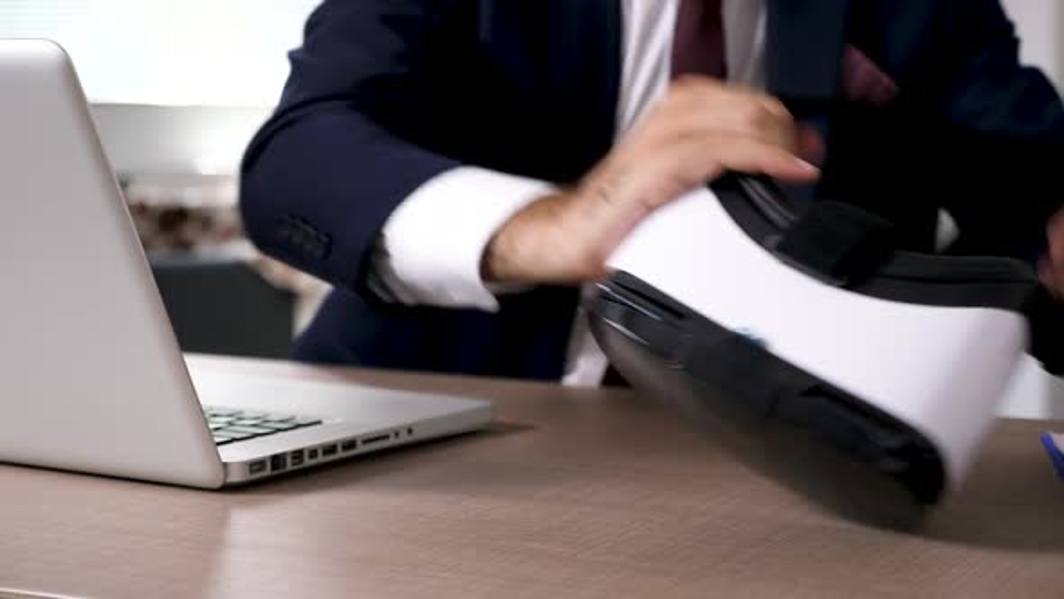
Where along the depth axis is the surface at (58,116), counting from the camera? Give it in m.
Approximately 0.97 metres
How much is the distance from the laptop keyboard at (251,424) to the shirt cuff at (449,237)? Give it in m.
Approximately 0.23 metres
the camera and the shirt cuff at (449,237) more than 0.68 metres apart? Answer yes or no.
Yes
Would you say the surface at (927,87) sits under 0.9 metres away from the camera? Answer yes or no.
No
how far away is the surface at (927,87) from the surface at (58,116)
Give it in m.
Approximately 0.82 metres
For this image, determine the depth of the laptop keyboard at (251,424). Give it in m.
Approximately 1.14 metres
Compare the surface at (45,444) with the surface at (444,138): which one is closer to the camera?
The surface at (45,444)
